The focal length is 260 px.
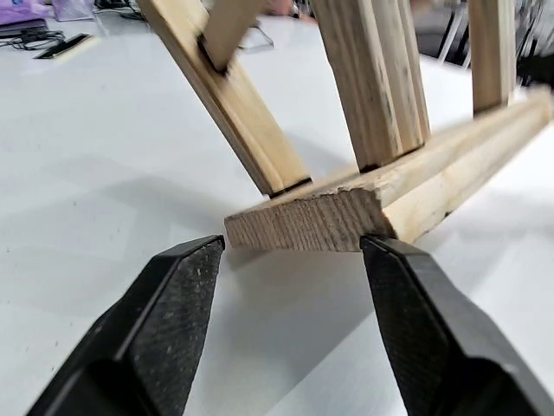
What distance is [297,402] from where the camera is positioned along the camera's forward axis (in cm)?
13.3

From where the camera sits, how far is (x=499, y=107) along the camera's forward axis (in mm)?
214

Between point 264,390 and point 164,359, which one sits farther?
point 264,390

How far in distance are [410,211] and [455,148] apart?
50mm

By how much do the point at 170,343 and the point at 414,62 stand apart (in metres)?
0.145

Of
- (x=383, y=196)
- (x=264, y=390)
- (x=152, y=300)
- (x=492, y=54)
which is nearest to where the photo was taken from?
(x=152, y=300)

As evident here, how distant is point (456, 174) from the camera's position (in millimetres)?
113

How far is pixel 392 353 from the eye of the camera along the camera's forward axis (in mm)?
72

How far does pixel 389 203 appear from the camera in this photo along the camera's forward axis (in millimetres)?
84

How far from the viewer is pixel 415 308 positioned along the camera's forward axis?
61mm

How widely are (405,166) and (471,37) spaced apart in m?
0.216

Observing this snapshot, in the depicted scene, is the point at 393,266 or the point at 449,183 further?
the point at 449,183

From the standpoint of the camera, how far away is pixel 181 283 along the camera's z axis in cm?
6.8

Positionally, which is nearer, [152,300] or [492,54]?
[152,300]

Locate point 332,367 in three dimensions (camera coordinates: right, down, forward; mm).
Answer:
(28, 81, 148)

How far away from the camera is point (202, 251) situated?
8.3cm

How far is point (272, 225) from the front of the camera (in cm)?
13.4

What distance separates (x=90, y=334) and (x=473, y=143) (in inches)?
6.46

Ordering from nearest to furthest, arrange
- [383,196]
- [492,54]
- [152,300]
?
1. [152,300]
2. [383,196]
3. [492,54]

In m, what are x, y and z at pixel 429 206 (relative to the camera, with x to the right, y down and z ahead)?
(0.053, -0.007, 0.096)

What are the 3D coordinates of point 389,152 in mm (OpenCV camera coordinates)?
(45, -31, 112)

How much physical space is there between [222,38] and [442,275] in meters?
0.162

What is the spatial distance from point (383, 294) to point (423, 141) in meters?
0.080
